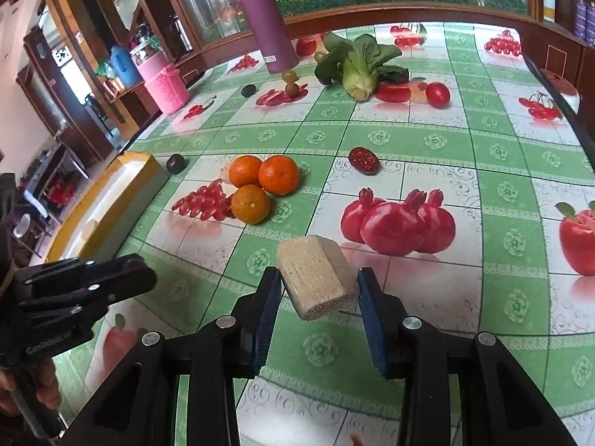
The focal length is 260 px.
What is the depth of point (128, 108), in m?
1.63
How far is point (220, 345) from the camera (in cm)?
6.5
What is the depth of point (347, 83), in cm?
29.0
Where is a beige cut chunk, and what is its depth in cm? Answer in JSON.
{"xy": [316, 275], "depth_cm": 10.3}
